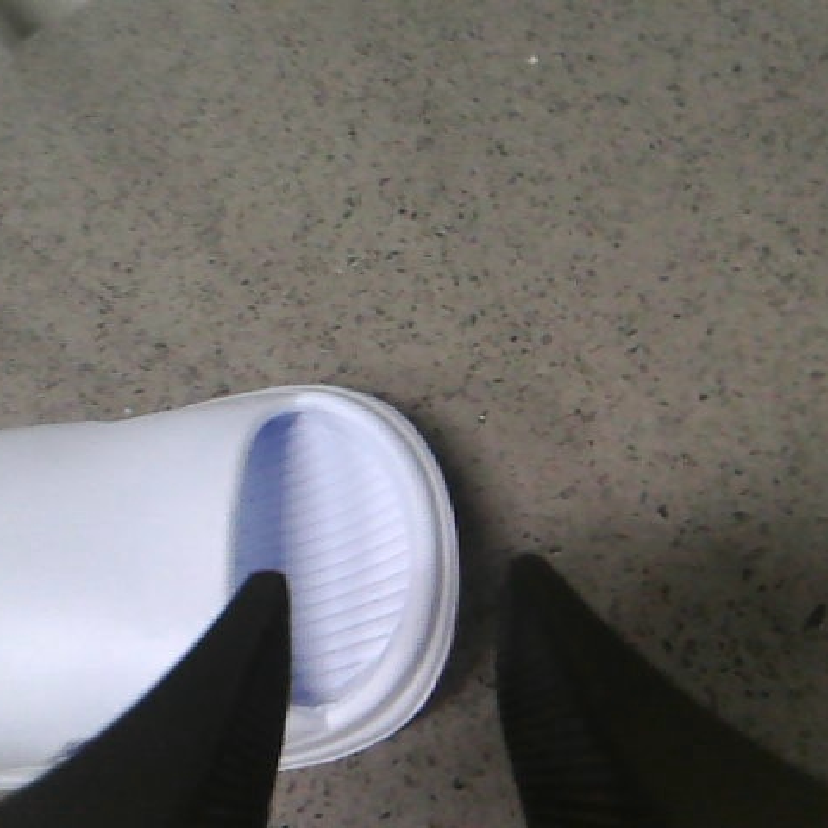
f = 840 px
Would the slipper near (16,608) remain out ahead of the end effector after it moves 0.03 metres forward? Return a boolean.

true

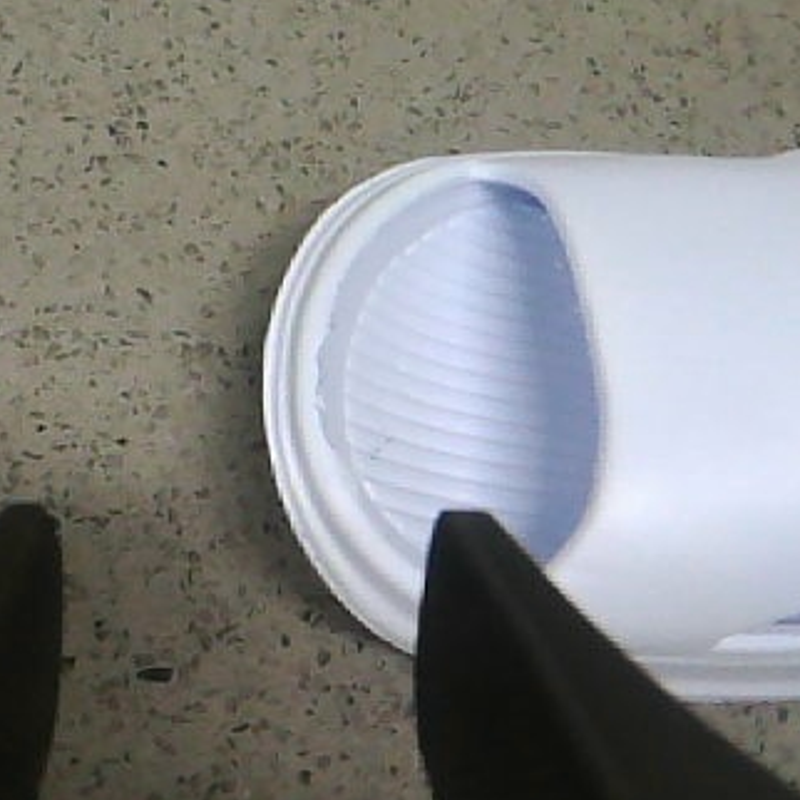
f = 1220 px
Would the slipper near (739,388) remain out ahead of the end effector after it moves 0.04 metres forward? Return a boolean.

true

